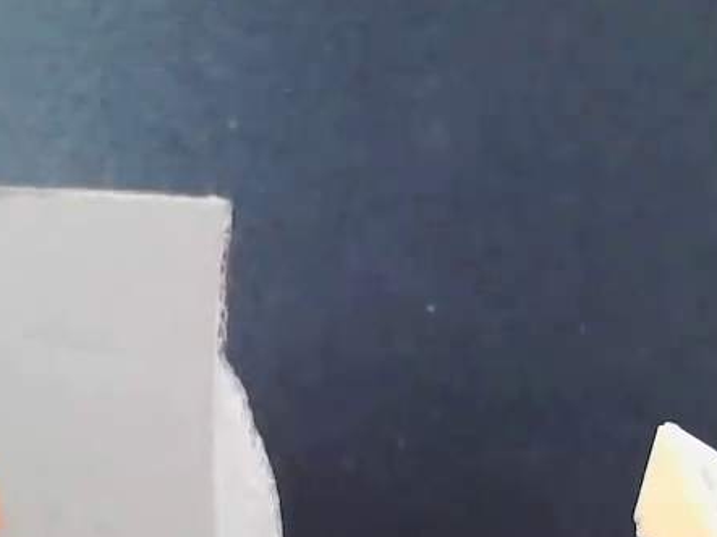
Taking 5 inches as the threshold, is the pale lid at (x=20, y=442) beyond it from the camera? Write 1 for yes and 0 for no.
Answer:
1
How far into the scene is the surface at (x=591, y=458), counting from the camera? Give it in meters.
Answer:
approximately 0.325 meters
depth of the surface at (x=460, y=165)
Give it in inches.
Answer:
approximately 14.9 inches
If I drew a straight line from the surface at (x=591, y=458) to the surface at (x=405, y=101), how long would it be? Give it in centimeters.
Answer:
approximately 17.6 centimeters
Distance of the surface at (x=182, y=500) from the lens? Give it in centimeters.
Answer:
approximately 21.6 centimeters
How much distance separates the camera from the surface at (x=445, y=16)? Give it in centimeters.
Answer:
approximately 40.9 centimeters
